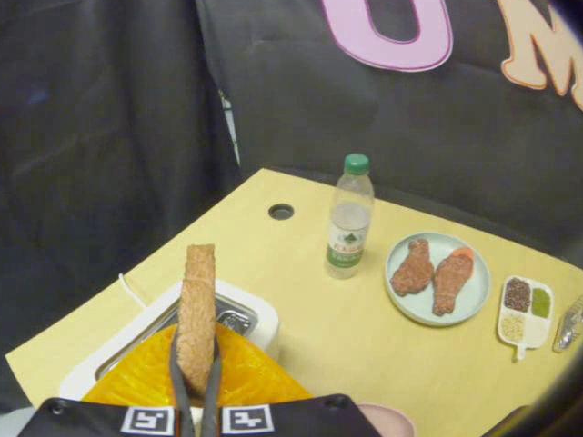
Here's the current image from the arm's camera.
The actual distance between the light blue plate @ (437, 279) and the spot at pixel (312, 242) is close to 24.8 centimeters.
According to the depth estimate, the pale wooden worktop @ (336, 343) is 38.2 centimeters from the camera.
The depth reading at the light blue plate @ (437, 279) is 44.4 centimeters.
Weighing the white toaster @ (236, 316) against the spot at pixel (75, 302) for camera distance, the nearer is the white toaster @ (236, 316).
